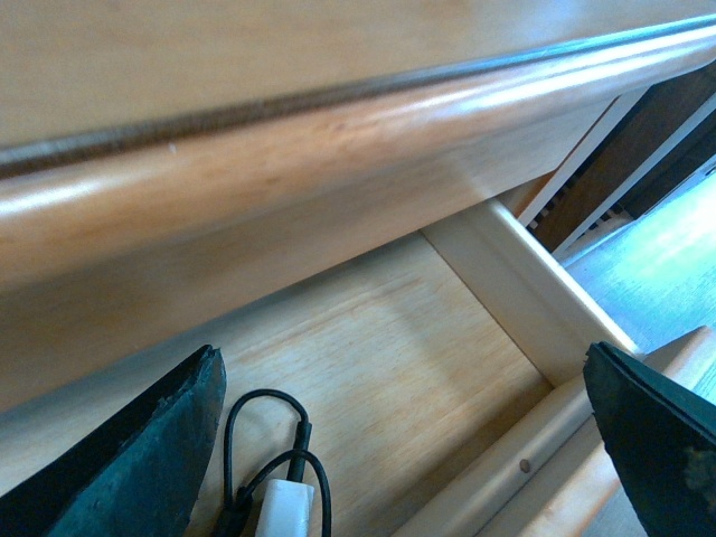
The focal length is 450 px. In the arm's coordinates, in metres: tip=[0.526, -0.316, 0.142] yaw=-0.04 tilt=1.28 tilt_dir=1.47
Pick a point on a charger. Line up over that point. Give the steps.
Charger: at (282, 509)
Going straight down, the gripper lands at: (305, 520)
Gap right in the image: about -0.011 m
Gap up in the image: about 0.004 m
Image right, in the arm's axes = (cos(yaw), sin(yaw)) = (cos(-0.04), sin(-0.04)) = (0.999, -0.040)
Image up, in the arm's axes = (-sin(yaw), cos(yaw)) = (0.040, 0.999)
Move = gap right * image right + gap up * image up = -0.011 * (0.999, -0.040) + 0.004 * (0.040, 0.999) = (-0.011, 0.004) m
Goal = tip + move = (0.526, -0.316) + (-0.011, 0.004) = (0.515, -0.312) m
Distance to move = sqrt((-0.011)^2 + 0.004^2) = 0.012 m
Lined up to begin with (within 0.02 m)? 0.012 < 0.02, so yes
